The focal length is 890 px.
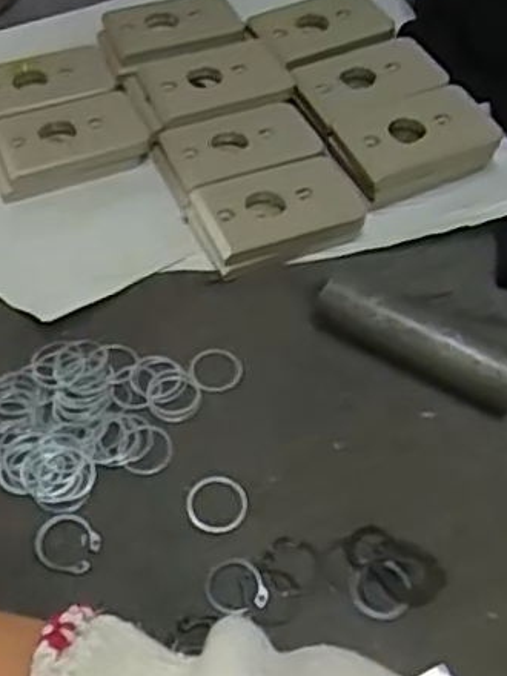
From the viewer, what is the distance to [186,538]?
0.343 m

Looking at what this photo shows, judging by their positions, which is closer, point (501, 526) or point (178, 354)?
point (501, 526)

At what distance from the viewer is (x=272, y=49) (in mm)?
498

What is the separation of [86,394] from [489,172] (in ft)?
0.797

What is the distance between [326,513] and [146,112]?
0.244 m

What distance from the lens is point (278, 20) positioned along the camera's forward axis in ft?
1.692

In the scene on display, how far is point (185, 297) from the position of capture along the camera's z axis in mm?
421

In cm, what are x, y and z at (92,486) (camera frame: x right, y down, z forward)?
(-6.4, 5.9, 35.8)

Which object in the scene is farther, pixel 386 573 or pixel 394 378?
pixel 394 378

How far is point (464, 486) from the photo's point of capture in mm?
362

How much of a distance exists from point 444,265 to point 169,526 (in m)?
0.188

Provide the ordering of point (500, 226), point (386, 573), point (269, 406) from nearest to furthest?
point (386, 573), point (269, 406), point (500, 226)

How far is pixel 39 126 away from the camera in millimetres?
474

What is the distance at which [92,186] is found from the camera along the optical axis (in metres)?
0.466

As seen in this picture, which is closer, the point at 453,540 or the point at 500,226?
the point at 453,540

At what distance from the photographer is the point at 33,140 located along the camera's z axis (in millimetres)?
467

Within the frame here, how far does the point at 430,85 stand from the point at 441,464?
8.65 inches

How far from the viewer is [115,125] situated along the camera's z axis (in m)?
0.473

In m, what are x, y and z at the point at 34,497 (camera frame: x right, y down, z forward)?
(-0.086, 0.063, 0.354)

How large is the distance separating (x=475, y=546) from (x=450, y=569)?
0.015 m

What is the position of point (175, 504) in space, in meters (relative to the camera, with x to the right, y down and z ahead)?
(-0.030, 0.065, 0.351)

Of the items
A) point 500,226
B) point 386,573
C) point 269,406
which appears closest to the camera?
point 386,573

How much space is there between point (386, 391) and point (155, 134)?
19.0 cm
